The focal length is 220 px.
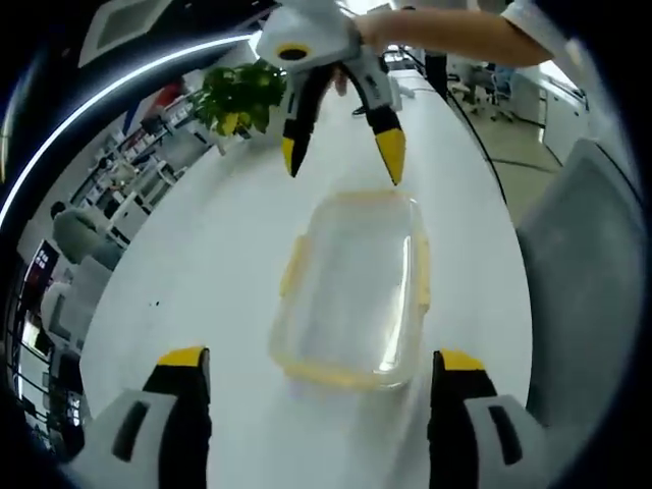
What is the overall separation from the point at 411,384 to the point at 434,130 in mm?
510

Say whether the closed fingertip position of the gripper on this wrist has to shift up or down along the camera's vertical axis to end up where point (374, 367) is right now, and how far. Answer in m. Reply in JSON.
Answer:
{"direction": "down", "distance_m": 0.058}

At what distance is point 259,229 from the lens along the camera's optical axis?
0.36 metres

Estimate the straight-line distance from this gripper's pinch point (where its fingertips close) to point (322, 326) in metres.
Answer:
0.10

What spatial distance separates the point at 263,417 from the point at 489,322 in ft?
0.84

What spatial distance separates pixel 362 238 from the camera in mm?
276

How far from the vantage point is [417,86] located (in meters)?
0.70

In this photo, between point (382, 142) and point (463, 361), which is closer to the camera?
point (463, 361)

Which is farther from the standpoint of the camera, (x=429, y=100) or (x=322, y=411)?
(x=429, y=100)

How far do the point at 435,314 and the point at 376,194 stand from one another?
8.02 inches

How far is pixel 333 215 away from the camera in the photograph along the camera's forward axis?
1.048 feet

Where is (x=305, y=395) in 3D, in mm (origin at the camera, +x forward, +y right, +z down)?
(180, -17, 142)

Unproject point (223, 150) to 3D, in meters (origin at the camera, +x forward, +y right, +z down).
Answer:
(0.737, -0.400, -0.419)

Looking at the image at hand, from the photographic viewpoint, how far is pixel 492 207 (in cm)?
23.4

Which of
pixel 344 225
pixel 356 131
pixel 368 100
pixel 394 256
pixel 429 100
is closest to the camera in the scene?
pixel 368 100

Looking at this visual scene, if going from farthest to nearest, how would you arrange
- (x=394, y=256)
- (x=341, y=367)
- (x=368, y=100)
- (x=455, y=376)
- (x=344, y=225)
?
(x=344, y=225)
(x=394, y=256)
(x=341, y=367)
(x=368, y=100)
(x=455, y=376)

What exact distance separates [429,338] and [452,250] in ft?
0.36

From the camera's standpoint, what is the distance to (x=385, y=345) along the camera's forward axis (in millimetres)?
188

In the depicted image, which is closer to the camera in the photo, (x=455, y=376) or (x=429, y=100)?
(x=455, y=376)

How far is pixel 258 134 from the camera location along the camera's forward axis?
1.955 feet

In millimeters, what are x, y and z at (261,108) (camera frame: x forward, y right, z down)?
(487, -170, -407)

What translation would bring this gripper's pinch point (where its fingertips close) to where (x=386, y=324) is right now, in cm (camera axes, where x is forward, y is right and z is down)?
(7.7, 6.8, 2.1)

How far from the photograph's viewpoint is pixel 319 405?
6.70 inches

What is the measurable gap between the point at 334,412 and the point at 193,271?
0.34m

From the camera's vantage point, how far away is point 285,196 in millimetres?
396

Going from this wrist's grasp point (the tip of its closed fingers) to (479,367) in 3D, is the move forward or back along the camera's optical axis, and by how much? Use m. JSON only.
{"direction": "back", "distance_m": 0.055}

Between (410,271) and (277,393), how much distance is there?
197mm
